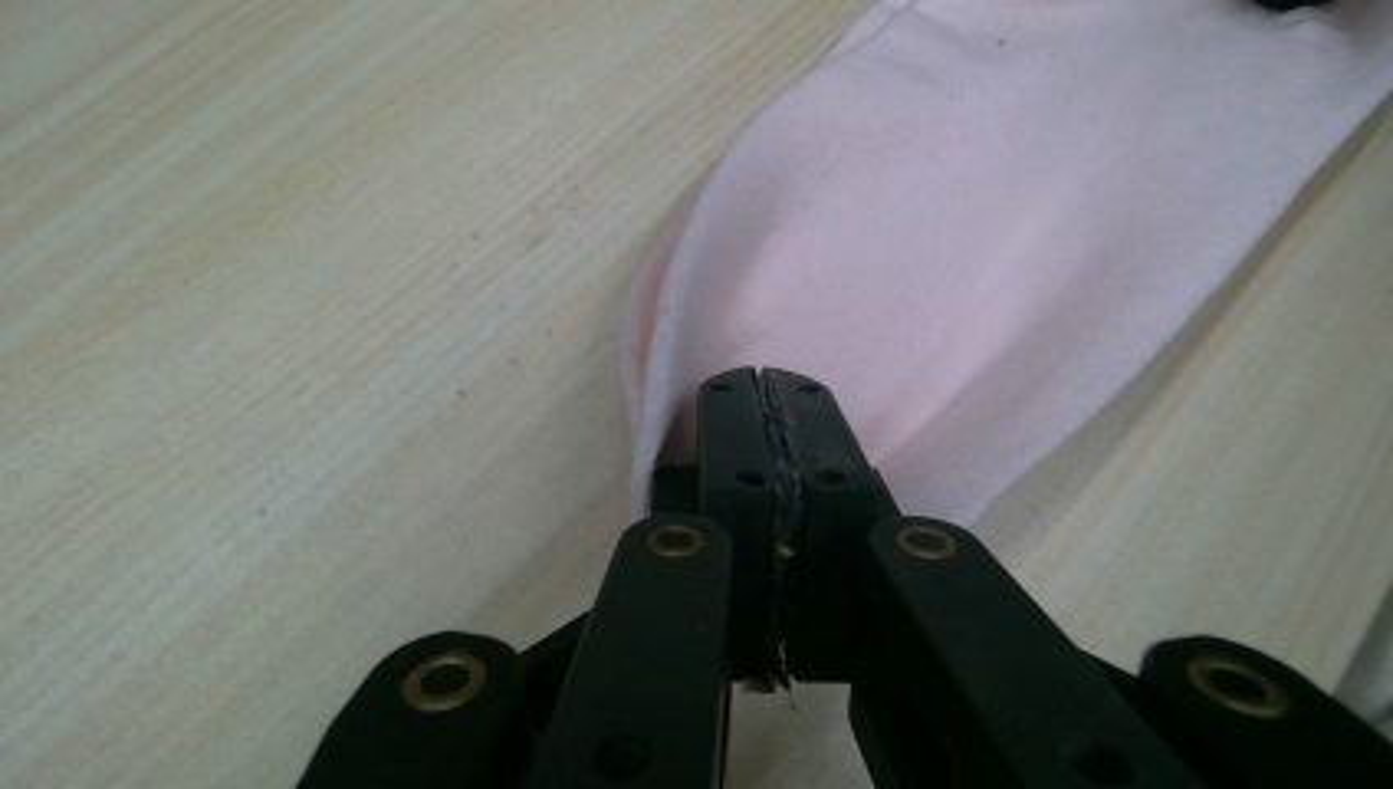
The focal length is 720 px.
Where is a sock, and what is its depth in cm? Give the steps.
Pixel: (987, 212)
Edge pixels: (819, 68), (1134, 371)
Span in pixels = sqrt((1134 - 819)**2 + (371 - 68)**2) = 437 px
Actual span ~ 7.3 cm
Distance from the camera = focal length * actual span / span in pixels = 720 * 7.3 / 437 = 12.0 cm
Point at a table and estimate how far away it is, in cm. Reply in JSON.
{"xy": [297, 297], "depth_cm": 11.8}
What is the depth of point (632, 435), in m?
0.11
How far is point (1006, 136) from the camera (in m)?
0.12
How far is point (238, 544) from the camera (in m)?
0.11
